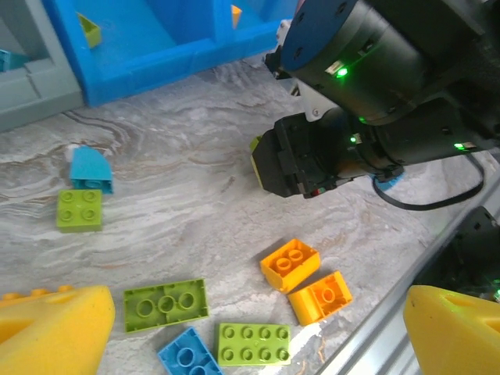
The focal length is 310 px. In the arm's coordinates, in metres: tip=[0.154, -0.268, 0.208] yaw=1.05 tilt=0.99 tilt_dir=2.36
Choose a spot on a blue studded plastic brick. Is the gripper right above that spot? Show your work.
Blue studded plastic brick: at (91, 172)
Spot straight below the gripper: (173, 333)
Gap right in the picture ≈ -0.086 m
Gap up in the picture ≈ 0.117 m
Picture right, in the arm's axes = (cos(yaw), sin(yaw)) = (cos(1.05), sin(1.05)) = (0.498, 0.867)
Picture up, in the arm's axes = (-sin(yaw), cos(yaw)) = (-0.867, 0.498)
Move = gap right · picture right + gap up · picture up = -0.086 · (0.498, 0.867) + 0.117 · (-0.867, 0.498) = (-0.144, -0.016) m
New position = tip + move = (0.154, -0.268) + (-0.144, -0.016) = (0.010, -0.284) m
Length of the move = √((-0.144)² + (-0.016)²) = 0.145 m
Lined up (within 0.02 m)? 0.145 ≥ 0.02, so no
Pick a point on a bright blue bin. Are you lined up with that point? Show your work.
Bright blue bin: at (158, 42)
Spot straight below the gripper: (173, 333)
Gap right in the picture ≈ -0.058 m
Gap up in the picture ≈ 0.317 m
Picture right, in the arm's axes = (cos(yaw), sin(yaw)) = (cos(1.05), sin(1.05)) = (0.498, 0.867)
Picture up, in the arm's axes = (-sin(yaw), cos(yaw)) = (-0.867, 0.498)
Move = gap right · picture right + gap up · picture up = -0.058 · (0.498, 0.867) + 0.317 · (-0.867, 0.498) = (-0.304, 0.108) m
New position = tip + move = (0.154, -0.268) + (-0.304, 0.108) = (-0.150, -0.160) m
Length of the move = √((-0.304)² + 0.108²) = 0.323 m
Lined up (within 0.02 m)? 0.323 ≥ 0.02, so no
